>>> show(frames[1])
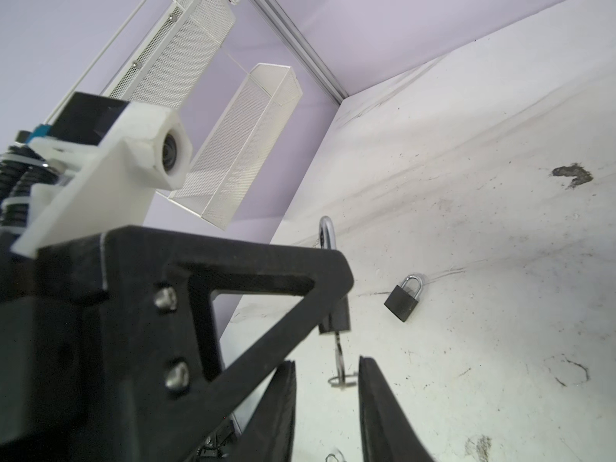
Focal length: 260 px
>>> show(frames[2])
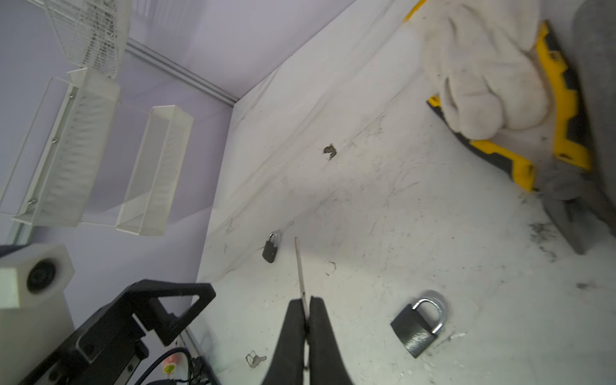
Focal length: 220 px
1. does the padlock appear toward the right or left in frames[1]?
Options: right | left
right
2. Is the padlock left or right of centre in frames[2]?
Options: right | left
right
